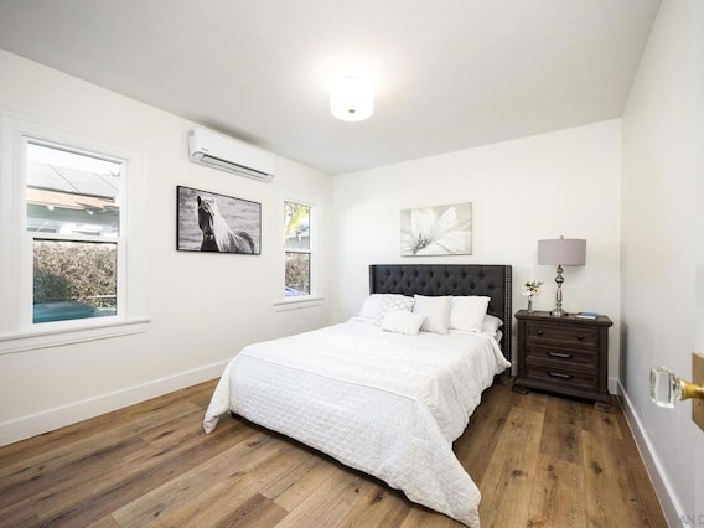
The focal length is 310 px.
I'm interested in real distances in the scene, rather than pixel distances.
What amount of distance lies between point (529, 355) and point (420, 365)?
1448mm

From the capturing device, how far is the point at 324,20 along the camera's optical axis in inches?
70.5

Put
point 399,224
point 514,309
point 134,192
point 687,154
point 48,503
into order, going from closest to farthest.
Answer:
point 687,154 < point 48,503 < point 134,192 < point 514,309 < point 399,224

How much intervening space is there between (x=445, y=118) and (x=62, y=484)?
3684 mm

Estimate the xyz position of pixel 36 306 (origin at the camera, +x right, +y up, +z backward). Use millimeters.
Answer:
(-2241, -306, -2368)

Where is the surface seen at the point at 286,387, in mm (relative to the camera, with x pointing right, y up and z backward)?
(-417, -809, -2083)

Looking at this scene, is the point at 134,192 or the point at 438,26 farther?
the point at 134,192

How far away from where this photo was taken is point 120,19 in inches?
73.5

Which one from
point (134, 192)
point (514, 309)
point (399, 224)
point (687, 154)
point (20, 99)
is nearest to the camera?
point (687, 154)

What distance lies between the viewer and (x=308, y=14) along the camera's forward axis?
5.76ft

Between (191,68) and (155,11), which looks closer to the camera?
(155,11)

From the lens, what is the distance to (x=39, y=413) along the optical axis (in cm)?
232

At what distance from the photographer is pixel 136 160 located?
109 inches

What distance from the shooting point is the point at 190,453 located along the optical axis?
2.04 meters

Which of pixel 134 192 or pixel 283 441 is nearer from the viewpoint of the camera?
pixel 283 441

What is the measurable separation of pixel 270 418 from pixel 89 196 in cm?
225

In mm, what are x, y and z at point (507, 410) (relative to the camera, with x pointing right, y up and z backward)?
(1274, -1195, -2484)

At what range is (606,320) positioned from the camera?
8.22ft

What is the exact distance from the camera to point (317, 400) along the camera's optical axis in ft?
6.33

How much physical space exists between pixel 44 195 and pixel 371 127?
2663 millimetres

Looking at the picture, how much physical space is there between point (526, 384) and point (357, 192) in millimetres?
3135

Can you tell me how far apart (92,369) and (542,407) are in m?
3.62

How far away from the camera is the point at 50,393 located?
7.79 feet
